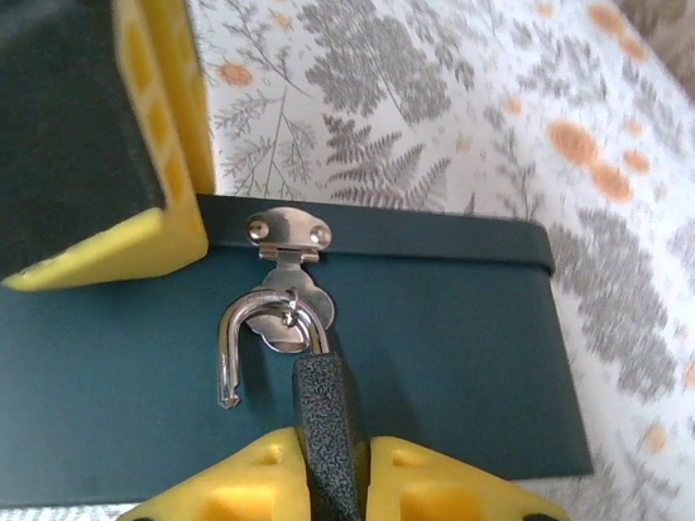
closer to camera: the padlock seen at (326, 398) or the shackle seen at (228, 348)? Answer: padlock
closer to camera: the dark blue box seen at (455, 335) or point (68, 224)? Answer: point (68, 224)
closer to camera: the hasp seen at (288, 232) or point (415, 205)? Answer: hasp seen at (288, 232)
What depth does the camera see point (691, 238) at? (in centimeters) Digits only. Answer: 36
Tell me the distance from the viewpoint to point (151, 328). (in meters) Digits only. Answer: 0.11
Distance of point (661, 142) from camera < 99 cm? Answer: yes
